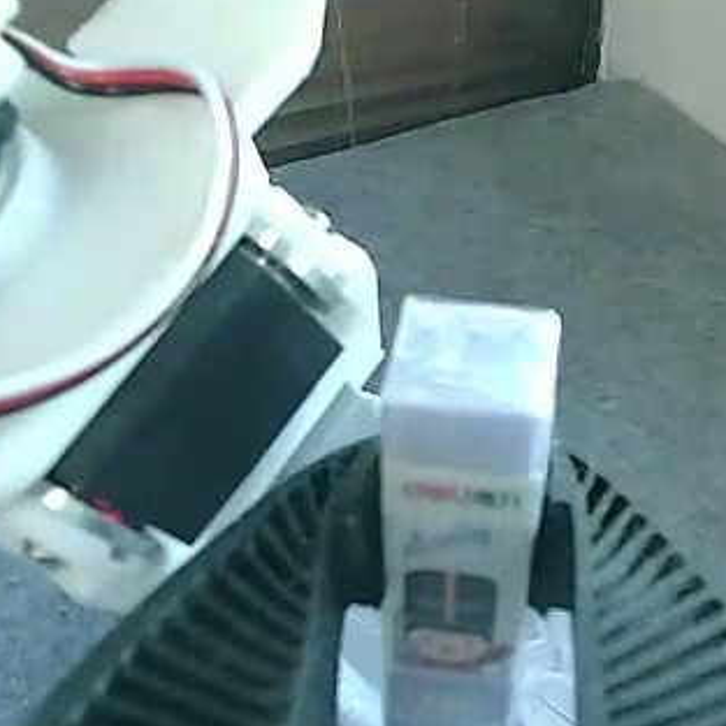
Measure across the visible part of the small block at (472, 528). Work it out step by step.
Actual span: about 1.7 cm
Opposite edges: (384, 519), (537, 535)
Apparent span = sqrt((537 - 384)^2 + (535 - 519)^2) = 154 px
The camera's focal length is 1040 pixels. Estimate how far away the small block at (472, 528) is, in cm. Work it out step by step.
Distance from the camera = focal length * actual span / apparent span = 1040 * 1.7 / 154 = 11.5 cm
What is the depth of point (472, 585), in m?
0.119
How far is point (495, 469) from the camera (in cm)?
10.9
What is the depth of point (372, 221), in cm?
61.4
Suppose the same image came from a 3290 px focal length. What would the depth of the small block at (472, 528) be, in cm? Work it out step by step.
Distance from the camera = focal length * actual span / apparent span = 3290 * 1.7 / 154 = 36.3 cm
